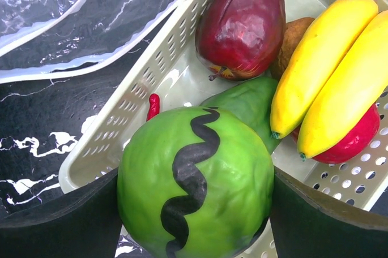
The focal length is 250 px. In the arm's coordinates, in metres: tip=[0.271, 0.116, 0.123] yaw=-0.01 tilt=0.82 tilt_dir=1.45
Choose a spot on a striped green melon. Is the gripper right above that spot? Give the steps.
Striped green melon: at (195, 187)
Spot straight below the gripper: (187, 167)
Error right in the picture ≈ -0.001 m
Error up in the picture ≈ 0.002 m
Picture right, in the arm's axes = (cos(yaw), sin(yaw)) = (cos(-0.01), sin(-0.01)) = (1.000, -0.010)
Picture up, in the arm's axes = (-sin(yaw), cos(yaw)) = (0.010, 1.000)
Move = error right · picture right + error up · picture up = -0.001 · (1.000, -0.010) + 0.002 · (0.010, 1.000) = (-0.001, 0.002) m
Goal = tip + move = (0.271, 0.116) + (-0.001, 0.002) = (0.270, 0.118) m
Length of the move = √((-0.001)² + 0.002²) = 0.002 m
Lined up (within 0.02 m)? 0.002 < 0.02, so yes
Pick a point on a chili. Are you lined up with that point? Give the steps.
Chili: at (154, 106)
Spot straight below the gripper: (187, 167)
Error right in the picture ≈ -0.025 m
Error up in the picture ≈ 0.044 m
Picture right, in the arm's axes = (cos(yaw), sin(yaw)) = (cos(-0.01), sin(-0.01)) = (1.000, -0.010)
Picture up, in the arm's axes = (-sin(yaw), cos(yaw)) = (0.010, 1.000)
Move = error right · picture right + error up · picture up = -0.025 · (1.000, -0.010) + 0.044 · (0.010, 1.000) = (-0.025, 0.044) m
Goal = tip + move = (0.271, 0.116) + (-0.025, 0.044) = (0.246, 0.160) m
Length of the move = √((-0.025)² + 0.044²) = 0.051 m
Lined up (within 0.02 m)? 0.051 ≥ 0.02, so no
